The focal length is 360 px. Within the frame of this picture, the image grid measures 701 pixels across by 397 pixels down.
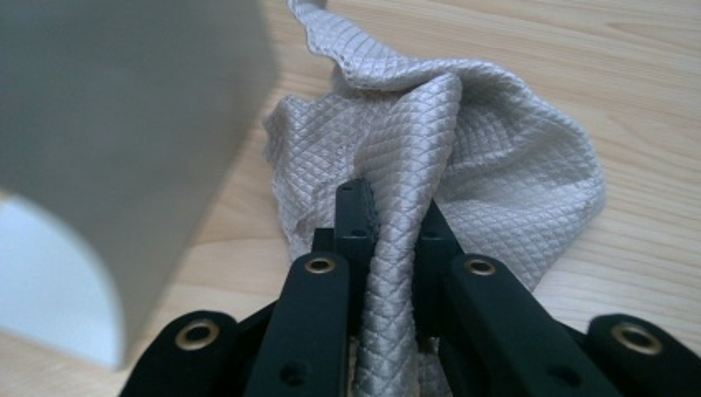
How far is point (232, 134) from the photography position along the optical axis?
147 millimetres

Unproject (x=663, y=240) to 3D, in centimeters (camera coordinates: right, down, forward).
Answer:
(10.8, 1.5, 12.2)

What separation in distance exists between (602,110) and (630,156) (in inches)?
0.95

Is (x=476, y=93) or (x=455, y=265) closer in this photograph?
(x=455, y=265)

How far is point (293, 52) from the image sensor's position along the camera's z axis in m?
0.18

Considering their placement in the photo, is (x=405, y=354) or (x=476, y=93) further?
(x=476, y=93)

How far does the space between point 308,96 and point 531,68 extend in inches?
4.08

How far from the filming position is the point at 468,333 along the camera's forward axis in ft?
0.20

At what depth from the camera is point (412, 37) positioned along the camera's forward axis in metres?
0.18

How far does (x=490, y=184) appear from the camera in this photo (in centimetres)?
11.4

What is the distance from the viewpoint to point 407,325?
7.7cm

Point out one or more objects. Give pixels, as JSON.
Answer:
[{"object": "blurred panel", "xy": [141, 106]}]

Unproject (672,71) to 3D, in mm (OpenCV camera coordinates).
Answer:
(143, -56, 159)

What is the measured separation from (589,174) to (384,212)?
0.212 ft

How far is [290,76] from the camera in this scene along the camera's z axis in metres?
0.17

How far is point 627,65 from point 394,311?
0.550 ft

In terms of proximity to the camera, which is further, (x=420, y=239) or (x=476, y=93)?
(x=476, y=93)

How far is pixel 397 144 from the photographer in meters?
0.09
